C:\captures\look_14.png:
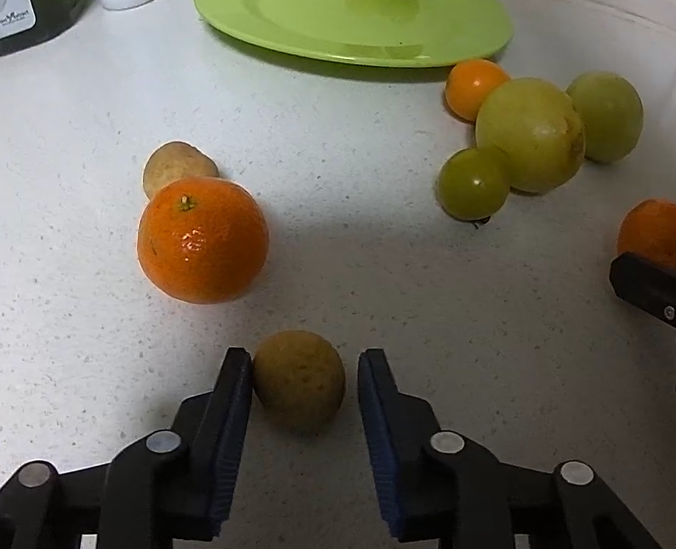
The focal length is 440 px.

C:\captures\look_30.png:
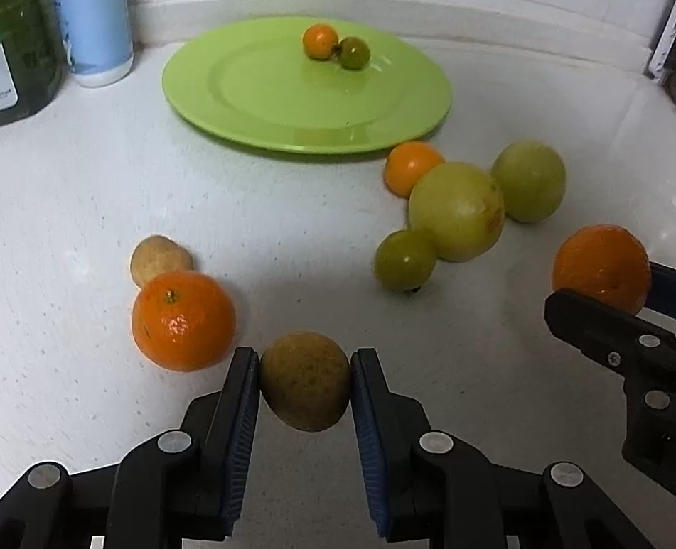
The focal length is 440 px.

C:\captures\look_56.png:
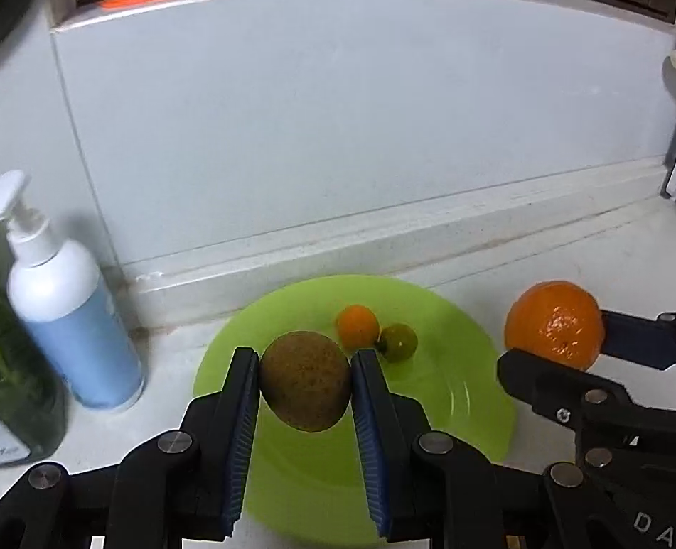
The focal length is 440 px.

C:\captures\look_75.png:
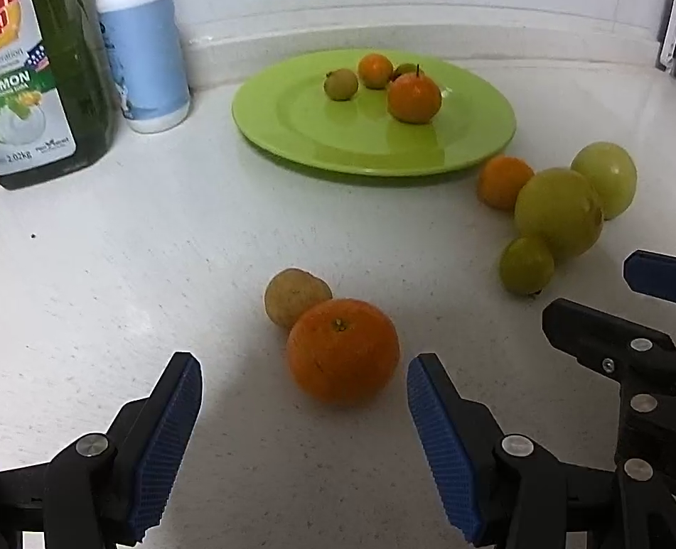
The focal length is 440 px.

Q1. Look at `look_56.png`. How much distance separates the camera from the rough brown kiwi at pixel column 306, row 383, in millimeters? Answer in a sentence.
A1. The depth is 109 millimeters.

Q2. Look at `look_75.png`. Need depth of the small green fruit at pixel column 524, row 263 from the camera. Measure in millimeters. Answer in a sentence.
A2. The camera is 197 millimeters from the small green fruit at pixel column 524, row 263.

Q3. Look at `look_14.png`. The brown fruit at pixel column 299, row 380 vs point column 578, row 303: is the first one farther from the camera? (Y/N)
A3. N

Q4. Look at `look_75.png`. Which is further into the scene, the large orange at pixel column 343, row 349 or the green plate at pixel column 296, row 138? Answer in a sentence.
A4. It's the green plate.

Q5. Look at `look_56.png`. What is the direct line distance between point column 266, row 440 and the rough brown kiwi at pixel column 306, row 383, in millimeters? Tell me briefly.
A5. Around 185 millimeters.

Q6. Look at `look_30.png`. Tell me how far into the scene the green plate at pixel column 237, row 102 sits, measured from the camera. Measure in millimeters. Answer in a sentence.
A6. It's roughly 289 millimeters from the lens.

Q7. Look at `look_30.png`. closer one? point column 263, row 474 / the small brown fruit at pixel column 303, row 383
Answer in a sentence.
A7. The small brown fruit at pixel column 303, row 383 is closer to the camera.

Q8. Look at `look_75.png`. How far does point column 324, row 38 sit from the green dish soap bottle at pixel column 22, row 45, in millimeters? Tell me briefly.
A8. Roughly 281 millimeters.

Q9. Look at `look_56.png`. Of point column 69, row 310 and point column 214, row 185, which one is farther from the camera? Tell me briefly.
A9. point column 214, row 185

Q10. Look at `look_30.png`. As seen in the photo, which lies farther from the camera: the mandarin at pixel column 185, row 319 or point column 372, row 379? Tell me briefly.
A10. Probably the mandarin at pixel column 185, row 319.

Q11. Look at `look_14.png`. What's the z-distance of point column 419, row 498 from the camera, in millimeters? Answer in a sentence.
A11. That's 70 millimeters.

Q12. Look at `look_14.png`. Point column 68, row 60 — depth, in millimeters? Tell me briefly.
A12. Roughly 223 millimeters from the viewpoint.

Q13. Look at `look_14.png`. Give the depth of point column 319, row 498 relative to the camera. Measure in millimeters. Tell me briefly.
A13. Around 115 millimeters.

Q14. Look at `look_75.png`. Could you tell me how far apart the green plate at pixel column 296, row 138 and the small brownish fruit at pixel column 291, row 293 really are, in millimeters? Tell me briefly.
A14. Approximately 147 millimeters.

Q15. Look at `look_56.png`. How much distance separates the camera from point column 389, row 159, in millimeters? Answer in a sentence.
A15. It's 343 millimeters away.

